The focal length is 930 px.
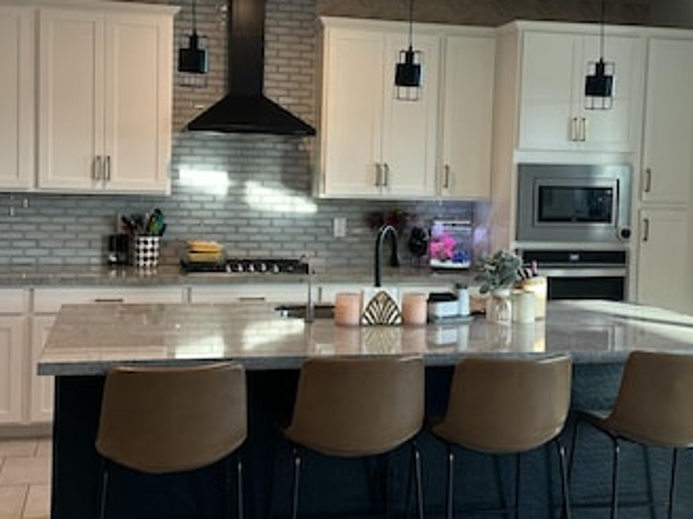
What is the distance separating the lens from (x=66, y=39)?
5.25m

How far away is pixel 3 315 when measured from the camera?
508 centimetres

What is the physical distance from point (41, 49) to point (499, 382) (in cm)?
349

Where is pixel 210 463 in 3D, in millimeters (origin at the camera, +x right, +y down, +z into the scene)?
(-422, 629, 2921)

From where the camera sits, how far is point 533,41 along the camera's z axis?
559cm

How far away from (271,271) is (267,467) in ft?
7.50

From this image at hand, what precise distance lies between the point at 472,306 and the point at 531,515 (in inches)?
37.1

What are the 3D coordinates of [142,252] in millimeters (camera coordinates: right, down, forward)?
(-1230, -48, 5611)

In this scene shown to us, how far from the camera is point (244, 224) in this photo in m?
5.94

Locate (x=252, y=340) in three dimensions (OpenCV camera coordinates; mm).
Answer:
(-329, 282, 3270)

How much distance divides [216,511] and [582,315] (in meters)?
1.81

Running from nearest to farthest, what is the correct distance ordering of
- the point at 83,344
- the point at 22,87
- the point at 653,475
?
the point at 83,344
the point at 653,475
the point at 22,87

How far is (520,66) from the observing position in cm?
558

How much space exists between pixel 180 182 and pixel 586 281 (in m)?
2.61

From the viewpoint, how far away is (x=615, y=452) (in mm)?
3330

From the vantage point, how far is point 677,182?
5871 millimetres

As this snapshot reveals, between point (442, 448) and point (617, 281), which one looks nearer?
point (442, 448)

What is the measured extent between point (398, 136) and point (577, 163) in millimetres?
1125

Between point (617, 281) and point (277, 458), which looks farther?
point (617, 281)

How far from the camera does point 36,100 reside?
17.3 feet

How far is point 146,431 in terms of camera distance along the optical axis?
111 inches

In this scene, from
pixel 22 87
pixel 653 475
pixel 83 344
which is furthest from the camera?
pixel 22 87

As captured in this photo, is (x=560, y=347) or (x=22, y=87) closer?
(x=560, y=347)
